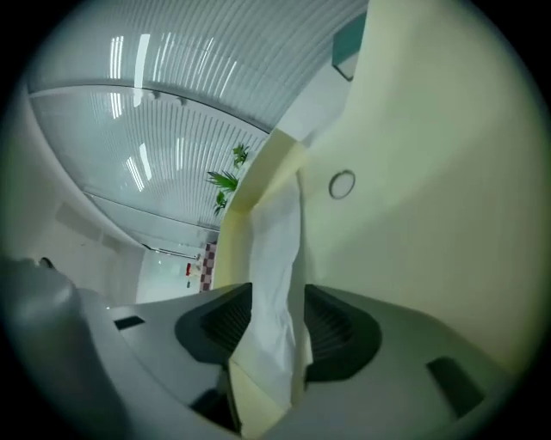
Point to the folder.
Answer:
(430, 171)

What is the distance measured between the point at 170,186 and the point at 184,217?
1.365 ft

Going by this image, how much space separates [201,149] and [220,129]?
0.446 ft

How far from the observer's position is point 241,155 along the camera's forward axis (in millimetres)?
427

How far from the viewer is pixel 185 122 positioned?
0.360 m

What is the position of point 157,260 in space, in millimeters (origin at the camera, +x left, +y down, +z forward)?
(3076, 1092, 2582)

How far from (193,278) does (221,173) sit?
340.4cm

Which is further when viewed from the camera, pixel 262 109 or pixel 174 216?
pixel 174 216

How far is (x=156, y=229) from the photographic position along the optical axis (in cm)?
125.0

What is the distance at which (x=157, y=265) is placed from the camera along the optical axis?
254.8cm

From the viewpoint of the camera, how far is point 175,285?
8.458 ft

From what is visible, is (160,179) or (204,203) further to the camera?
(204,203)

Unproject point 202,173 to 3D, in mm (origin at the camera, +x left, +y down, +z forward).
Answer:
(372, -232, 591)

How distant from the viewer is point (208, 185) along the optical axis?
66.9 cm

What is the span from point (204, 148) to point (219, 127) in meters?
0.123

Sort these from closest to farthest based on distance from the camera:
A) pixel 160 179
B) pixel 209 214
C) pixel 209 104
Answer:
pixel 209 104 < pixel 160 179 < pixel 209 214

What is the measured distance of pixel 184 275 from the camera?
278.2 centimetres

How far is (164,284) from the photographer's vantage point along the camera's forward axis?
96.97 inches
